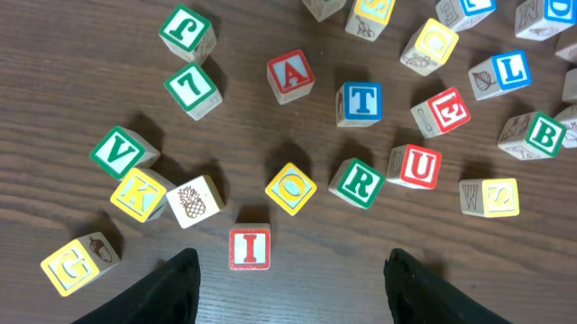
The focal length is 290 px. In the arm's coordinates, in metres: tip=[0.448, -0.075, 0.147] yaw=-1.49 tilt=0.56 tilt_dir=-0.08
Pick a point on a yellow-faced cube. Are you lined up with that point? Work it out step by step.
Yellow-faced cube: at (291, 188)
Spot straight below the gripper: (270, 219)
Gap right in the image ≈ 0.014 m
Gap up in the image ≈ 0.026 m
Image right, in the arm's axes = (cos(yaw), sin(yaw)) = (cos(-1.49), sin(-1.49)) = (0.081, -0.997)
Image up, in the arm's axes = (-sin(yaw), cos(yaw)) = (0.997, 0.081)
Move = gap right × image right + gap up × image up = 0.014 × (0.081, -0.997) + 0.026 × (0.997, 0.081) = (0.027, -0.012) m
Goal = tip + move = (0.448, -0.075) + (0.027, -0.012) = (0.475, -0.087) m
Length of the move = √(0.027² + (-0.012)²) = 0.030 m
Lined up (within 0.02 m)? 0.030 ≥ 0.02, so no
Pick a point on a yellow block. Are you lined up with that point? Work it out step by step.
Yellow block: at (68, 266)
Spot straight below the gripper: (270, 219)
Gap right in the image ≈ -0.142 m
Gap up in the image ≈ -0.032 m
Image right, in the arm's axes = (cos(yaw), sin(yaw)) = (cos(-1.49), sin(-1.49)) = (0.081, -0.997)
Image up, in the arm's axes = (-sin(yaw), cos(yaw)) = (0.997, 0.081)
Move = gap right × image right + gap up × image up = -0.142 × (0.081, -0.997) + (-0.032) × (0.997, 0.081) = (-0.043, 0.139) m
Goal = tip + move = (0.448, -0.075) + (-0.043, 0.139) = (0.405, 0.064) m
Length of the move = √((-0.043)² + 0.139²) = 0.145 m
Lined up (within 0.02 m)? 0.145 ≥ 0.02, so no
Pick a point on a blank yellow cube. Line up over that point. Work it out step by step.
Blank yellow cube: at (489, 194)
Spot straight below the gripper: (270, 219)
Gap right in the image ≈ 0.173 m
Gap up in the image ≈ 0.023 m
Image right, in the arm's axes = (cos(yaw), sin(yaw)) = (cos(-1.49), sin(-1.49)) = (0.081, -0.997)
Image up, in the arm's axes = (-sin(yaw), cos(yaw)) = (0.997, 0.081)
Move = gap right × image right + gap up × image up = 0.173 × (0.081, -0.997) + 0.023 × (0.997, 0.081) = (0.037, -0.171) m
Goal = tip + move = (0.448, -0.075) + (0.037, -0.171) = (0.485, -0.246) m
Length of the move = √(0.037² + (-0.171)²) = 0.175 m
Lined up to begin with (within 0.02 m)? 0.175 ≥ 0.02, so no
